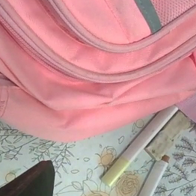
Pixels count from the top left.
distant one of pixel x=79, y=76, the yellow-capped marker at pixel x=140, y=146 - The yellow-capped marker at pixel x=140, y=146.
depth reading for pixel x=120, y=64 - 24.6 cm.
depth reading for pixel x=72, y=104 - 23.6 cm.
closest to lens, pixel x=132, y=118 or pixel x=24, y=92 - Pixel x=24, y=92.
